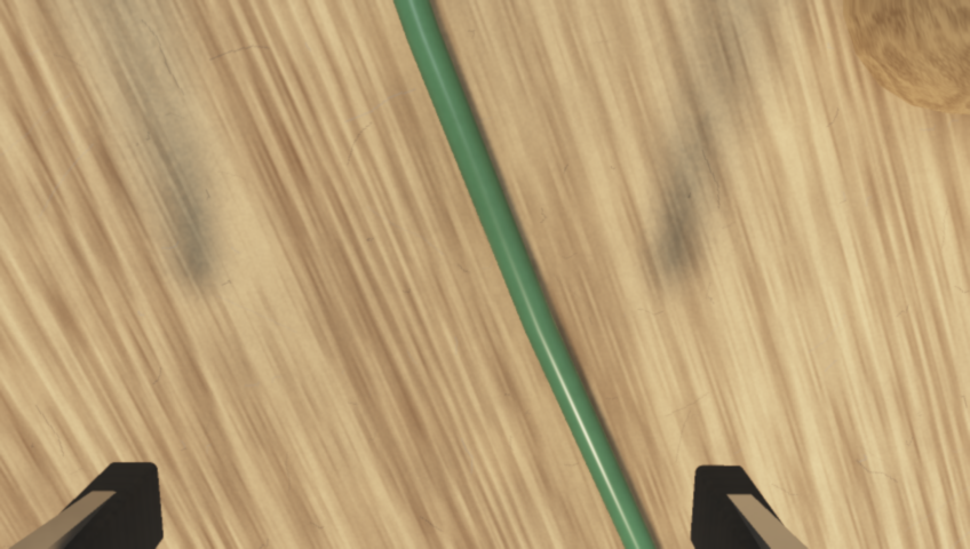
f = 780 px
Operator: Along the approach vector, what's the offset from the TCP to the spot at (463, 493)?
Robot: About 4.8 centimeters
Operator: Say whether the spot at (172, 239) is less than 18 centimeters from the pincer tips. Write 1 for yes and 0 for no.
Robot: 1
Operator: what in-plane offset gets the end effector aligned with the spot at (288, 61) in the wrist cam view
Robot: 2.9 centimeters left, then 7.0 centimeters up
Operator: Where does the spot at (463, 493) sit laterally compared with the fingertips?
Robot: 0.5 centimeters right
